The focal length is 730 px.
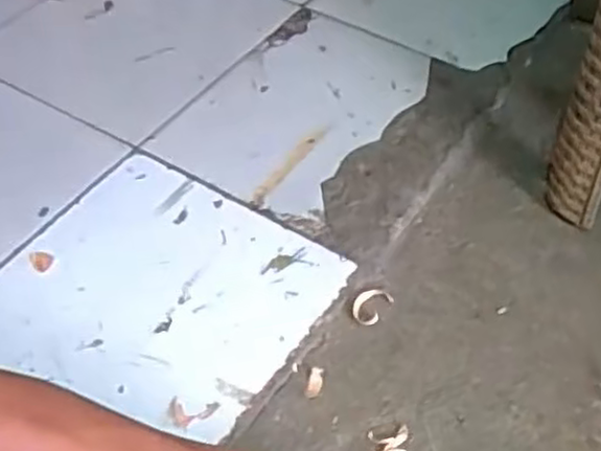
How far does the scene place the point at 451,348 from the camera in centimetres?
65.1

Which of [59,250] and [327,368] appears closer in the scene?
[327,368]

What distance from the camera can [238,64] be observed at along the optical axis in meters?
0.887

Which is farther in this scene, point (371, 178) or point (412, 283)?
point (371, 178)

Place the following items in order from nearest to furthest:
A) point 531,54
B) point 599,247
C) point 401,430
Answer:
point 401,430, point 599,247, point 531,54

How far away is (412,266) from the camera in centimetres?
70.8

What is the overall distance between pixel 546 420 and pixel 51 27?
0.754 metres

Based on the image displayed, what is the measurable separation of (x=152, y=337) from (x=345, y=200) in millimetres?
224

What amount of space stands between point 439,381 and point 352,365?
3.10 inches

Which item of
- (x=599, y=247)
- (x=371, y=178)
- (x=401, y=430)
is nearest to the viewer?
(x=401, y=430)

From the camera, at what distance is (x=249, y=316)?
0.684 metres

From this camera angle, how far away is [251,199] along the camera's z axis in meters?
0.769

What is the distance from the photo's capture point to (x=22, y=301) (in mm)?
724

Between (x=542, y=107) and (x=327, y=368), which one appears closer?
(x=327, y=368)

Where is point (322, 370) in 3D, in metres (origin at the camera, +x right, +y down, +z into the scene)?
(0.021, 0.127, 0.652)

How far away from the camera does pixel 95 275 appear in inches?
28.74

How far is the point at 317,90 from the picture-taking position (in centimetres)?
84.1

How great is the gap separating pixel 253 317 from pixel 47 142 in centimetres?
34.4

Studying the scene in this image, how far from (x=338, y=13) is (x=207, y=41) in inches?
6.50

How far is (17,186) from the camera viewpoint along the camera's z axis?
0.864 metres

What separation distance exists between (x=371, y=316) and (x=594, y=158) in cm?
25.2

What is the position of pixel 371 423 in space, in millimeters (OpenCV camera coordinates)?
(61, 166, 617)

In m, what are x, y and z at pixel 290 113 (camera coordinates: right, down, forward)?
(-0.009, -0.125, 0.830)
